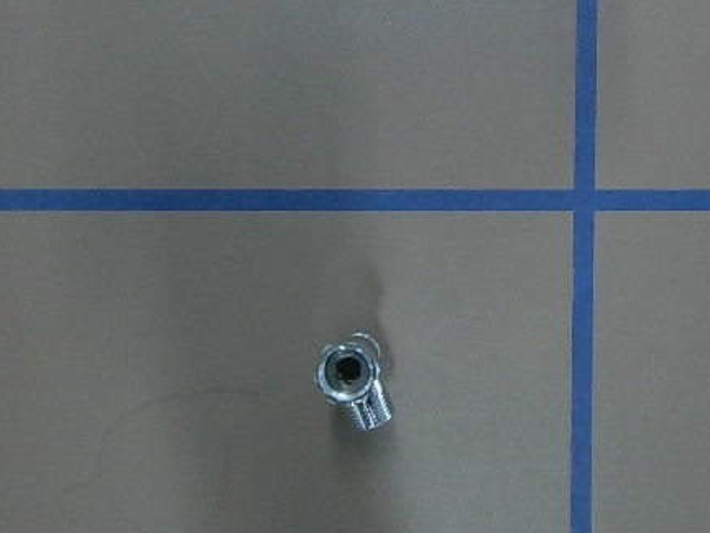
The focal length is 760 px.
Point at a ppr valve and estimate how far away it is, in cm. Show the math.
Pixel: (350, 366)
Endpoints: (321, 389), (380, 378)
Size in pixels = sqrt((380 - 321)**2 + (389 - 378)**2) = 60 px
True size ~ 2.4 cm
Distance = focal length * true size / size in pixels = 760 * 2.4 / 60 = 30.4 cm
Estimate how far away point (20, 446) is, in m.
0.361
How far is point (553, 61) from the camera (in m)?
0.359
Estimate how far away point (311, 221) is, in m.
0.360
